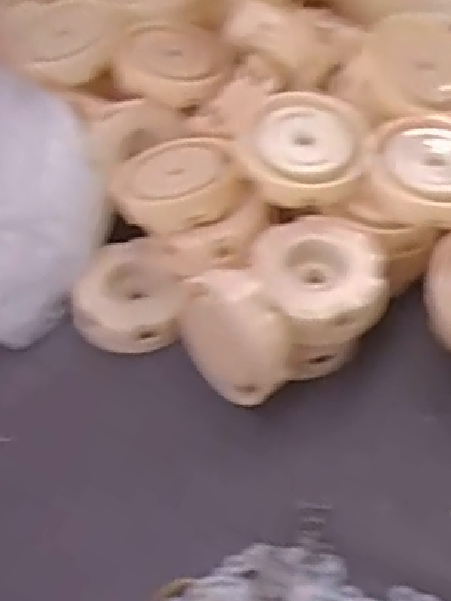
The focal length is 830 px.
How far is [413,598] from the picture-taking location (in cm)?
36.7

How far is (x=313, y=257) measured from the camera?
1.373ft

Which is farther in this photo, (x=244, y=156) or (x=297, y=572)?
(x=244, y=156)

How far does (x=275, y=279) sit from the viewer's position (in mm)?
414

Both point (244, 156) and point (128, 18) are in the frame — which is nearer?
point (244, 156)

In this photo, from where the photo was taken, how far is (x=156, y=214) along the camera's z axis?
1.422 feet

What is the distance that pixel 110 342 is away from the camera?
44.2cm

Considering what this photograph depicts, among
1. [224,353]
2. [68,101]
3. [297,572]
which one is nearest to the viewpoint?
[297,572]

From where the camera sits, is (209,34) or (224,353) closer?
(224,353)

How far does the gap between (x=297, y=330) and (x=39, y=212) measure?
0.158m

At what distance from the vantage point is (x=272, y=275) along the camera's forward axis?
413 millimetres

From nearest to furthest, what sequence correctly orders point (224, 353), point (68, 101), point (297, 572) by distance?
point (297, 572) → point (224, 353) → point (68, 101)

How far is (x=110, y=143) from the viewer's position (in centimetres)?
46.8

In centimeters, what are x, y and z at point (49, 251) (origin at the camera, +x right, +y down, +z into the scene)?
(-9.5, -2.7, 45.0)

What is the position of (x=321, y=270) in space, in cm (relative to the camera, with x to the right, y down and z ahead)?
(4.8, -1.5, 42.0)

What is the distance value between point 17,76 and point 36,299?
5.31 inches

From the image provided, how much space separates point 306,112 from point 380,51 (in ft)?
0.199

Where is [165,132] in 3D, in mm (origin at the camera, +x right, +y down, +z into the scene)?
(-35, -99, 486)

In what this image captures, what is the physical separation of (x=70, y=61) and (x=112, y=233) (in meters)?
0.112

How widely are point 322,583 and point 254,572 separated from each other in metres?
0.030

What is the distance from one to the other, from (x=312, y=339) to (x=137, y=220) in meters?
0.114

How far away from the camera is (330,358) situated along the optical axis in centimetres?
43.5

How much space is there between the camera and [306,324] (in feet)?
1.295
